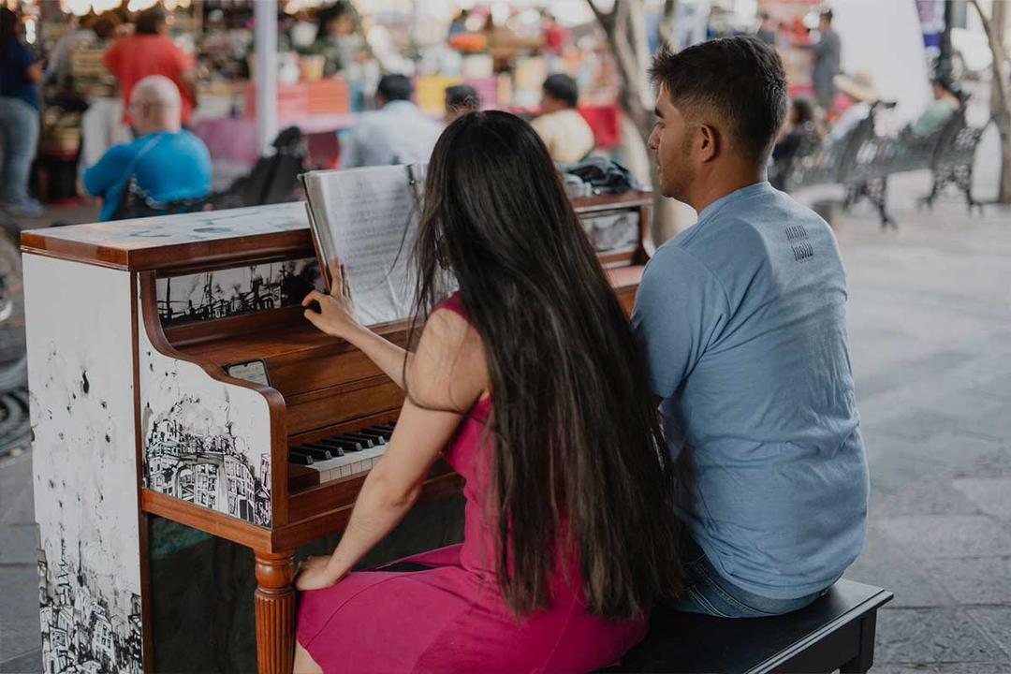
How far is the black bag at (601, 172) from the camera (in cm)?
346.5
